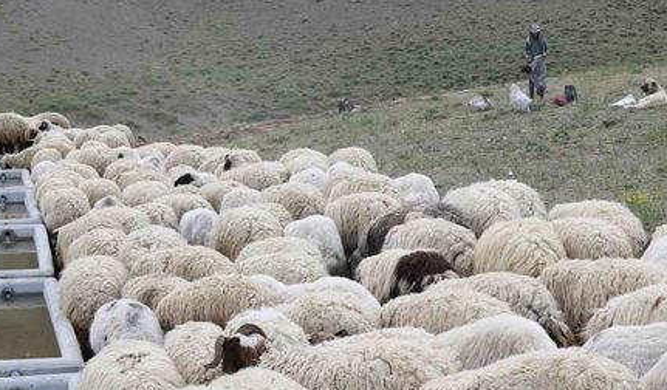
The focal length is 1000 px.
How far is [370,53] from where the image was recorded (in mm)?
35925

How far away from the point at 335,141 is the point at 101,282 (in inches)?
448

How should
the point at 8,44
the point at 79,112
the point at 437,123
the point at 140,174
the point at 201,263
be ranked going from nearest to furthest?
the point at 201,263 → the point at 140,174 → the point at 437,123 → the point at 79,112 → the point at 8,44

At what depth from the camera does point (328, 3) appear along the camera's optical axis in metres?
40.4

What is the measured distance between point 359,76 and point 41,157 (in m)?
18.5

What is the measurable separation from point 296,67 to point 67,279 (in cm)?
2627

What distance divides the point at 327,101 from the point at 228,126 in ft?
16.2

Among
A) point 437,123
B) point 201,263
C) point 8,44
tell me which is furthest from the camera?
point 8,44

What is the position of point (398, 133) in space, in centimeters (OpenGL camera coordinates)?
(125, 118, -1933)

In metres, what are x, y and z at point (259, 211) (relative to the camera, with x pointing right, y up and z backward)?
(-0.75, -0.16, -10.18)

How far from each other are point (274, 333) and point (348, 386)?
0.92 m

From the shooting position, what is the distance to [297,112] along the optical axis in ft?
96.4

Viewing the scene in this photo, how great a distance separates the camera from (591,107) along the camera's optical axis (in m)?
19.6

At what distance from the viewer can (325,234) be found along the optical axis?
9766 mm

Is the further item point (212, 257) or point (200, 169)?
point (200, 169)

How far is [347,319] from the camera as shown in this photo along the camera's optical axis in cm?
703

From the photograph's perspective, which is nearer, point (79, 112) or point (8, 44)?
point (79, 112)

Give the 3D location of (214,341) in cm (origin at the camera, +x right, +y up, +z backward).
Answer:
(-80, -99, -678)

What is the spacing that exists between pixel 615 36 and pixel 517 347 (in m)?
32.5

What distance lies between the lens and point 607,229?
8.48 m

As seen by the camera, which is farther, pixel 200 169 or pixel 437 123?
pixel 437 123

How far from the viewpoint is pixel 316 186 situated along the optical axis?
12.2 meters

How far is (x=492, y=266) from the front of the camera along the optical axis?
8249 mm
